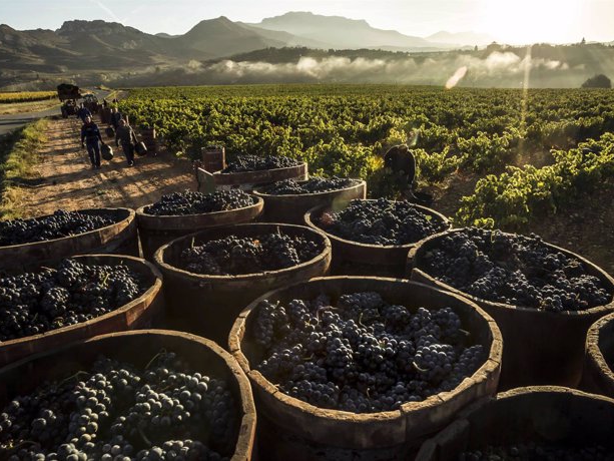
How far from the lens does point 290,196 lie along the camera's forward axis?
6115mm

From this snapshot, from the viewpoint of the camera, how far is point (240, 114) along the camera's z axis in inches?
1093

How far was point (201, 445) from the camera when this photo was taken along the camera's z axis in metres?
2.39

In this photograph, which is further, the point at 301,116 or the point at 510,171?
the point at 301,116

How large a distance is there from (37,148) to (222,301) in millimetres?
22123

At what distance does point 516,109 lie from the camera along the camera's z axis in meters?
28.8

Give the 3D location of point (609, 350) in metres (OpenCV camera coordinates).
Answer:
(2.31, 0.91, 3.14)

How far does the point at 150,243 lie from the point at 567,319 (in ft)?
15.0

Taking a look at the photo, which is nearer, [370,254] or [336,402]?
[336,402]

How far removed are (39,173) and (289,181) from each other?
13452 millimetres

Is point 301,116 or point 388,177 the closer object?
point 388,177

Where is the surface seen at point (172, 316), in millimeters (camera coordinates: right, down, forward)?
(-1346, 860, 4265)

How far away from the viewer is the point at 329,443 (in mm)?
2499

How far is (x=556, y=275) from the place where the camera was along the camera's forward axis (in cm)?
409

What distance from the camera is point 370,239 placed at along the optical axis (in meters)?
4.91

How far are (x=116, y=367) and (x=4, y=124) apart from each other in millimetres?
38259

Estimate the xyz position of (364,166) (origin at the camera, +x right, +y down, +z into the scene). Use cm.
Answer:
(156, -173, 1137)

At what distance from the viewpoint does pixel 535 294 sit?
3.67 m

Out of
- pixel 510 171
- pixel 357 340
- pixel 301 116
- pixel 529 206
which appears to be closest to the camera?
pixel 357 340

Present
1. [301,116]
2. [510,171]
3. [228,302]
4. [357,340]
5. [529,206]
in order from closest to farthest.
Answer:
[357,340]
[228,302]
[529,206]
[510,171]
[301,116]

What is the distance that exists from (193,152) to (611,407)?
16.8 metres

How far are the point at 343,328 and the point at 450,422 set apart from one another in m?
1.07

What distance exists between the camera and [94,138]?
1597cm
